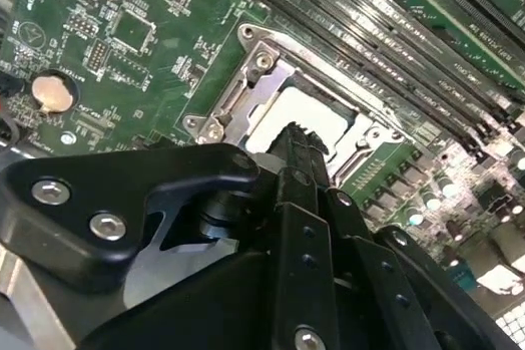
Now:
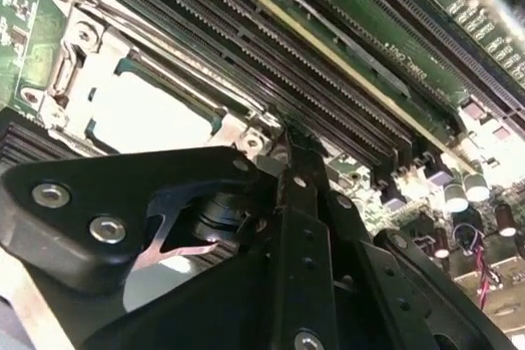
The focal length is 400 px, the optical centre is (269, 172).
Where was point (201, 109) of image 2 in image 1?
[342, 111]
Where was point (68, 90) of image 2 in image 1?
[233, 110]
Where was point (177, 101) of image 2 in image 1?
[325, 106]
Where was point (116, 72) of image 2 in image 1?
[280, 89]
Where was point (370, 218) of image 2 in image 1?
[455, 193]
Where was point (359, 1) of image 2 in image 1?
[456, 19]
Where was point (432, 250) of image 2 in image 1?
[509, 208]
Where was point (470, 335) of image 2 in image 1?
on the gripper
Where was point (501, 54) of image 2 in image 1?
out of view
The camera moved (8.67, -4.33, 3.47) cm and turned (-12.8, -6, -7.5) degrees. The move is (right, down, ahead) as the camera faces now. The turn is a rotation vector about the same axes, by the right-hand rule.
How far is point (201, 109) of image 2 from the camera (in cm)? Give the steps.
Same point in image 1: (342, 111)
Lens distortion: small
With the camera's turn undone = (342, 111) rotated by (12.8, 6, 7.5) degrees = (406, 26)
Parallax in x = 406 - 201 = 205 px
Pixels from centre = 406 - 269 = 137 px
Depth = (focal length * move right - pixels from centre * move ahead) / parallax = (400 * 8.67 - 137 * 3.47) / 205 = (3468 - 475.39) / 205 = 2992.61 / 205 = 14.6 cm
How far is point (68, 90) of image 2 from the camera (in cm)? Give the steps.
Same point in image 1: (233, 110)
Lens distortion: small
With the camera's turn undone = (233, 110) rotated by (12.8, 6, 7.5) degrees = (289, 12)
Parallax in x = 289 - 68 = 221 px
Pixels from centre = 289 - 269 = 20 px
Depth = (focal length * move right - pixels from centre * move ahead) / parallax = (400 * 8.67 - 20 * 3.47) / 221 = (3468 - 69.4) / 221 = 3398.6 / 221 = 15.4 cm
